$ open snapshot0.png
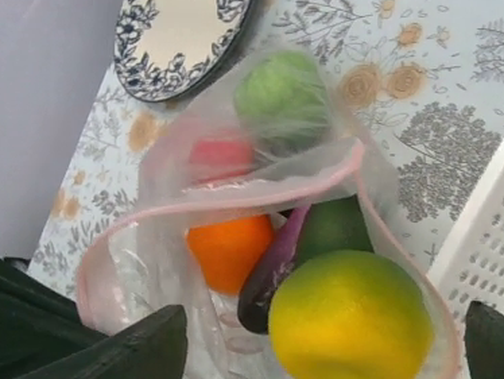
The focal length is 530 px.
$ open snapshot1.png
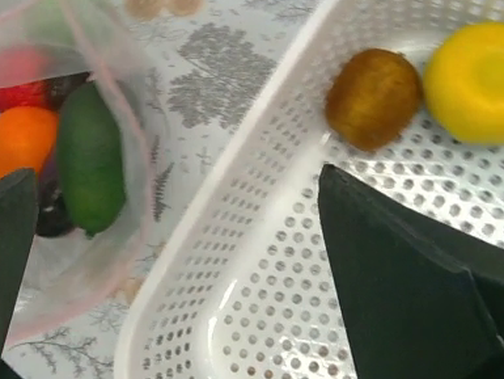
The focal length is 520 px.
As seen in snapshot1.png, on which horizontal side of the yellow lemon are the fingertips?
Left.

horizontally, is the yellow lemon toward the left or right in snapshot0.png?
Right.

